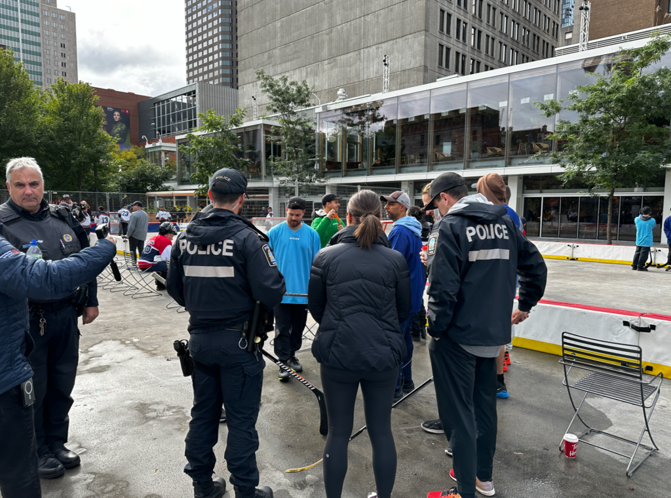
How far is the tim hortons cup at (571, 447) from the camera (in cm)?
311.3
